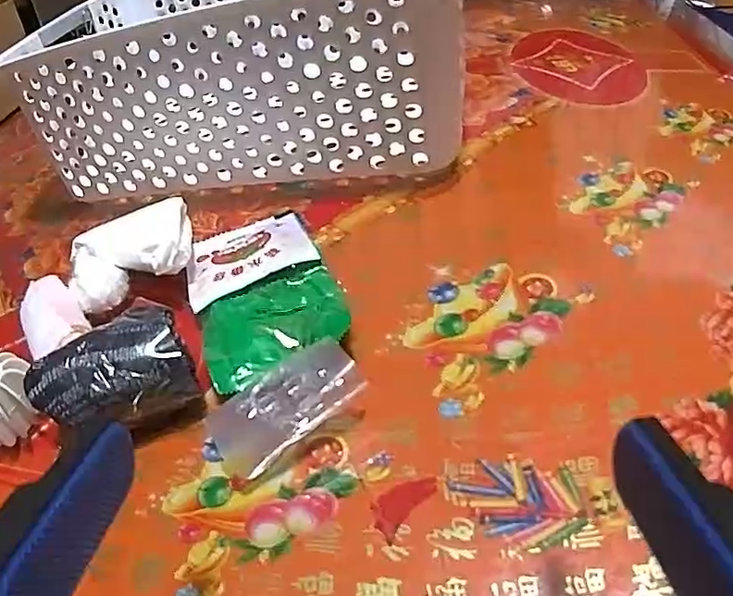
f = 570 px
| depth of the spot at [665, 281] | 9.3 in |
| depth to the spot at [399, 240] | 11.4 in |
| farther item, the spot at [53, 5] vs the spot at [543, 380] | The spot at [53, 5] |
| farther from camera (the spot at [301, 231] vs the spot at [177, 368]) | The spot at [301, 231] |
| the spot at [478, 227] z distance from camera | 11.3 in |
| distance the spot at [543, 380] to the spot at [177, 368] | 5.5 in |
